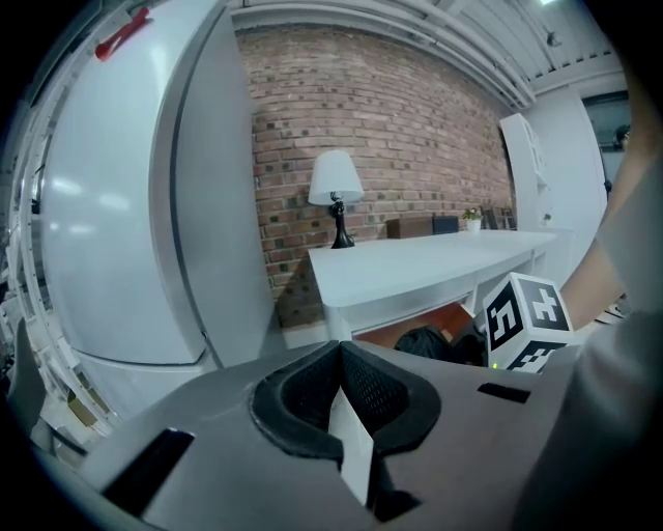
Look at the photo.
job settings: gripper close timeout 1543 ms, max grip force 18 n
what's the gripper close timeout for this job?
1543 ms
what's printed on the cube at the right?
it has blocky black and white square markers on its faces.
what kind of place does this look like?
it looks like an indoor room with a brick wall and exposed pipes along the ceiling.
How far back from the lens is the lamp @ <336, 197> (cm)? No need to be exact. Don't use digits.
fifty-eight centimetres
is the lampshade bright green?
no, the lampshade is white.
